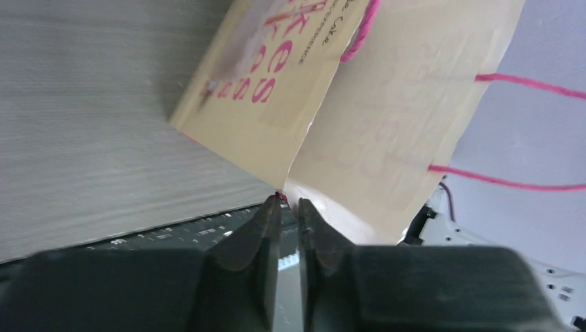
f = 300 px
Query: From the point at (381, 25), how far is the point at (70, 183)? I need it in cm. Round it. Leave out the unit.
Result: 36
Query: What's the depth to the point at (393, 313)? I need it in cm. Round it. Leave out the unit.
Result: 3
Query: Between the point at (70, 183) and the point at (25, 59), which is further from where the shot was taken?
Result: point at (70, 183)
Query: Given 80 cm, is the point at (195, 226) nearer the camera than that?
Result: yes
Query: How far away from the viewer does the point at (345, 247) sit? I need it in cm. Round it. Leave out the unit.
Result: 8
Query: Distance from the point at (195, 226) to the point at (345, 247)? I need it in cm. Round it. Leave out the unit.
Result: 36
